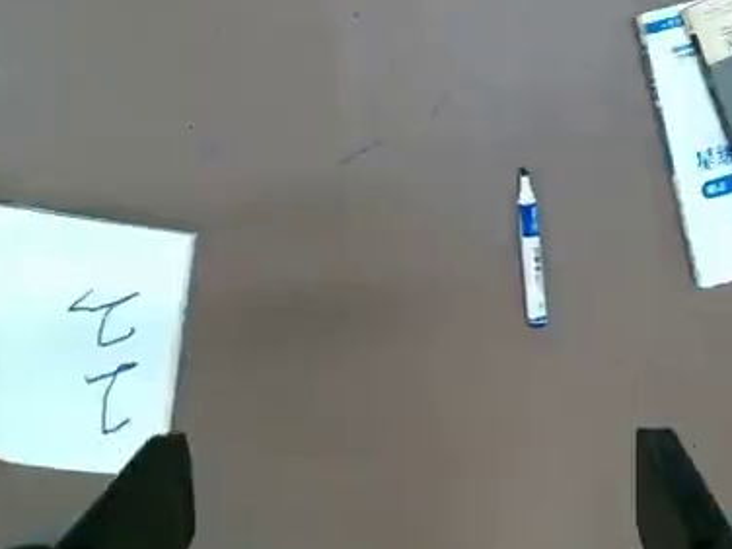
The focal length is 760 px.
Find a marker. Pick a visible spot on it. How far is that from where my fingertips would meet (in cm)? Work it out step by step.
Where the fingertips would meet: pixel (420, 434), depth ~ 15.6 cm
Marker: pixel (532, 252), depth ~ 63.7 cm
Ahead = object depth - fingertip depth = 63.7 - 15.6 = 48.1 cm
Right of the fingertips ~ 6.8 cm
Down from the fingertips ~ 1.4 cm
Total distance = sqrt(ahead**2 + right**2 + down**2) = sqrt(48.1**2 + 6.8**2 + 1.4**2) = 48.6 cm
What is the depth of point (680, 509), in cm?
10.8
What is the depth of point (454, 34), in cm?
62.1
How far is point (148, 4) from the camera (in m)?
0.606
